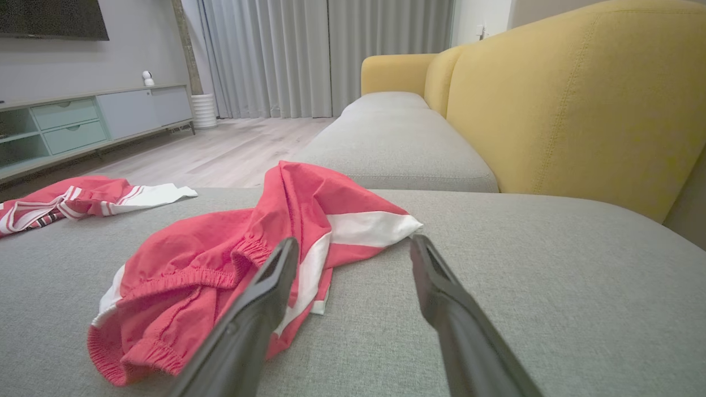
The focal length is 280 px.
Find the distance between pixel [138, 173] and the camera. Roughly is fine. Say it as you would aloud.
one hundred eighty-six centimetres
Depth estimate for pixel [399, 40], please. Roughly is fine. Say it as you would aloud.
three hundred forty-six centimetres
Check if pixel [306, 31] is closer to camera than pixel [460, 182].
no
